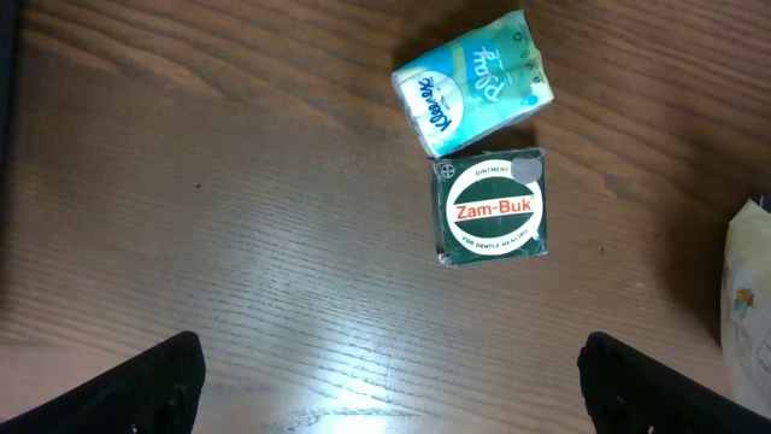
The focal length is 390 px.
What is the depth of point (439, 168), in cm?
21.9
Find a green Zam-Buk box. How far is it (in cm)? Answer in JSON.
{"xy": [488, 188], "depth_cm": 22.2}
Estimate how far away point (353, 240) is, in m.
0.250
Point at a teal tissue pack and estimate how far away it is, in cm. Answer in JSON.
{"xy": [472, 86], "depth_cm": 20.2}
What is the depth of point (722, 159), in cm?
24.8
